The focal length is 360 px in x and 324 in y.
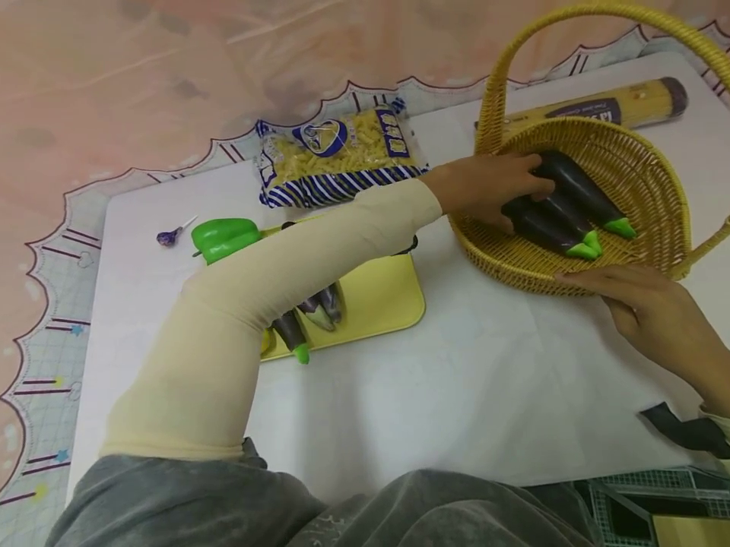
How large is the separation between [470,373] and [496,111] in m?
0.34

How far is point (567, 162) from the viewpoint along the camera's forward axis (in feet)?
1.53

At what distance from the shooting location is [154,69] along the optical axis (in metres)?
0.47

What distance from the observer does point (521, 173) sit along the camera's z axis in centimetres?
36.6

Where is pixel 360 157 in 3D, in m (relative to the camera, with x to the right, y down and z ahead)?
(-0.006, -0.186, 0.528)

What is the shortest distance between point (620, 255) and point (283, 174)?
1.539 ft

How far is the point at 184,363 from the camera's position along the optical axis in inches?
8.12

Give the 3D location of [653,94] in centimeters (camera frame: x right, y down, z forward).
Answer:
(39.3, -27.0, 48.6)

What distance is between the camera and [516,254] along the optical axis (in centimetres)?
47.7

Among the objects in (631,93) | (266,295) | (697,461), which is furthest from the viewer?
(631,93)

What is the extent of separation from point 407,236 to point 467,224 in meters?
0.21

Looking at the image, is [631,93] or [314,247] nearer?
[314,247]

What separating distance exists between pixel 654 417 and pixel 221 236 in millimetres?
550

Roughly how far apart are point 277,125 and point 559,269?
0.49 m

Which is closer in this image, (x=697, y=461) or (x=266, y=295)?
(x=266, y=295)

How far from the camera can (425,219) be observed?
0.33m

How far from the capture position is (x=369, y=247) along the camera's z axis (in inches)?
12.02

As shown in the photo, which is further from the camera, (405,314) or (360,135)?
(360,135)

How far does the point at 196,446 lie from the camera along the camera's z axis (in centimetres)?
19.0

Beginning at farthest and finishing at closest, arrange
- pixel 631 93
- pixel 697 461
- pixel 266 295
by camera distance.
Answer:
pixel 631 93
pixel 697 461
pixel 266 295

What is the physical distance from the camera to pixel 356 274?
1.665ft

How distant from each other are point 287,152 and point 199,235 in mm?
194

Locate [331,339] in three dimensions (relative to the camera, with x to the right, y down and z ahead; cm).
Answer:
(-4.4, 9.8, 48.9)
